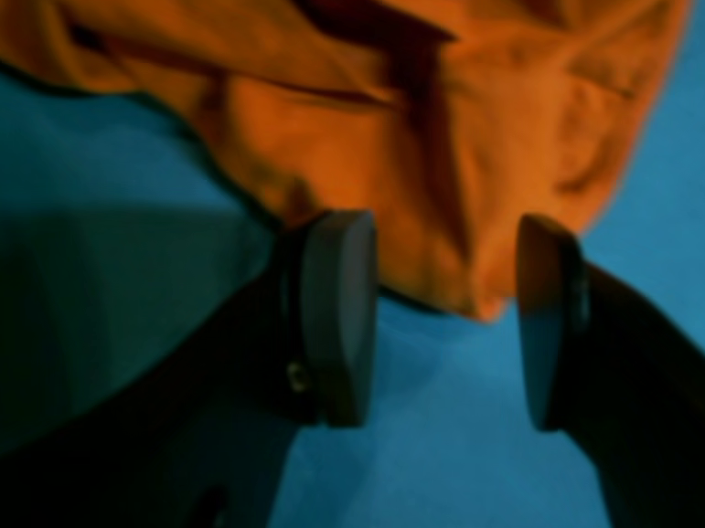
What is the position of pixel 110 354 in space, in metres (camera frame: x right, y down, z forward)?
(-0.078, 0.030, 0.181)

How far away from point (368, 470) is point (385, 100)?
131 millimetres

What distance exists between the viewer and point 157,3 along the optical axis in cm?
14.5

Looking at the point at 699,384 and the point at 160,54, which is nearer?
the point at 699,384

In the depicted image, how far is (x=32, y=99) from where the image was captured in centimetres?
17.5

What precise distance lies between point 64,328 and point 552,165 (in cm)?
16.8

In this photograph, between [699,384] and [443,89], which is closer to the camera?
[699,384]

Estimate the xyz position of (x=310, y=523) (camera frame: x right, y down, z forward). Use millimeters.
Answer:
(-15, 95, 187)

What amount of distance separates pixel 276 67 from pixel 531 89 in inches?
2.98

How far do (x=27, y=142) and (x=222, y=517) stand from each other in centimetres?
15.0

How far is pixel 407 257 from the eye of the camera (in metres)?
0.16

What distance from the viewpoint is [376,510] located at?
187 mm

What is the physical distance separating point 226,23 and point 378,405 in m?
0.13

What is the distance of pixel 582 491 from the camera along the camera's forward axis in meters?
0.18

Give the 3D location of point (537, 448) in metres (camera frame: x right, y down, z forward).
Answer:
(0.072, 0.072, 0.184)

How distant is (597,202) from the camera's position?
17.3 cm

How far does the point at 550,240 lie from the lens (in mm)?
85

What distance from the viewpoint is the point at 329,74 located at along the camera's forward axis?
0.15 m

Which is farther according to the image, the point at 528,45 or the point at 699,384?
the point at 528,45

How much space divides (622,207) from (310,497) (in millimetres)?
158

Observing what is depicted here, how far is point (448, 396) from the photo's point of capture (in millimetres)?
182
